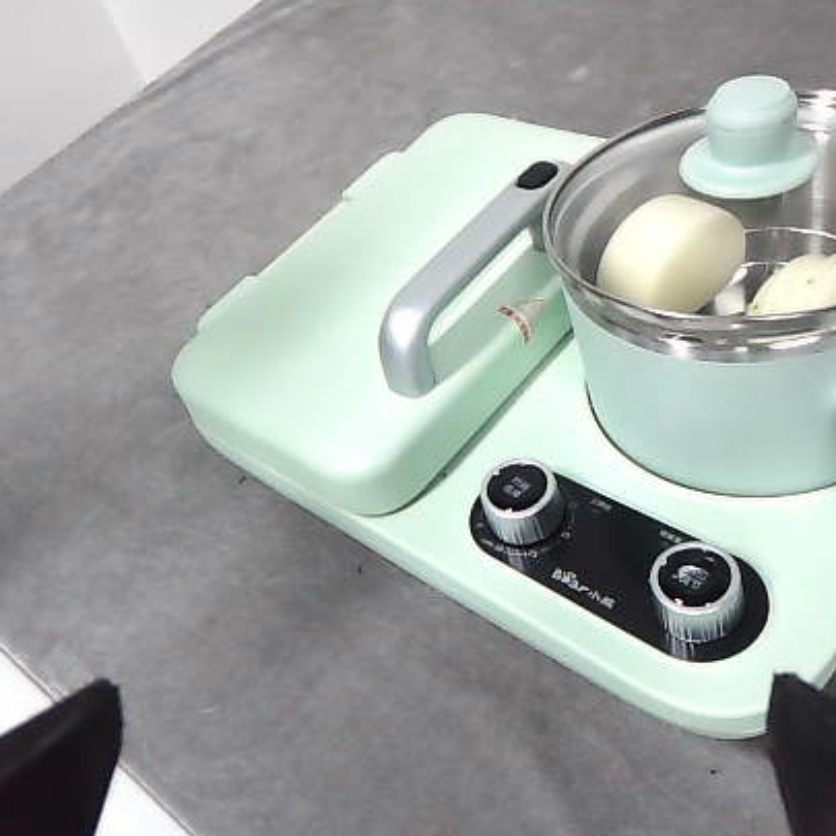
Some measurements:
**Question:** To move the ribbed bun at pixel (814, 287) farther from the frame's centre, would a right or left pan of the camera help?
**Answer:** Left

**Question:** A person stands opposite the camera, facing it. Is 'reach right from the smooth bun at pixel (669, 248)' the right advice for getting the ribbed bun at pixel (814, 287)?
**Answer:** No

